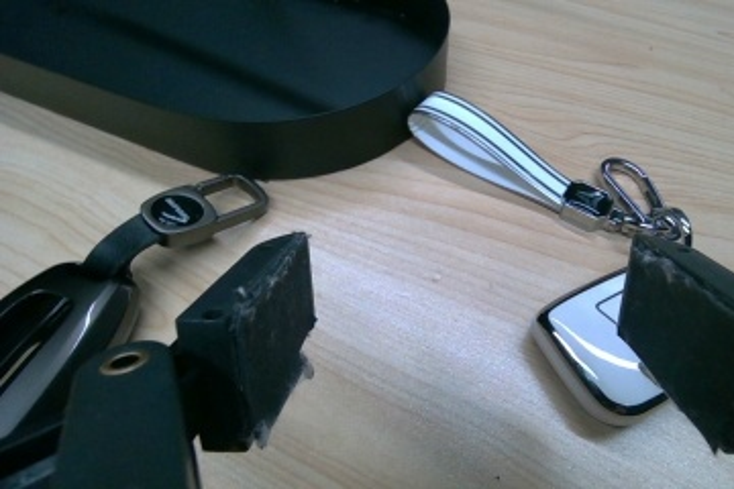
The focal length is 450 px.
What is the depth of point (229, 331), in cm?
6.3
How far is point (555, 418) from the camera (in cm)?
12.9
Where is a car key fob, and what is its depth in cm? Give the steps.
Pixel: (598, 367)
Opposite edges: (573, 292), (636, 418)
Size in the image = √((636 - 573)² + (418 - 292)²) = 141 px
Physical size ≈ 3.8 cm
Distance = focal length · physical size / size in the image = 450 · 3.8 / 141 = 12.1 cm
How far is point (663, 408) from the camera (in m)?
0.131
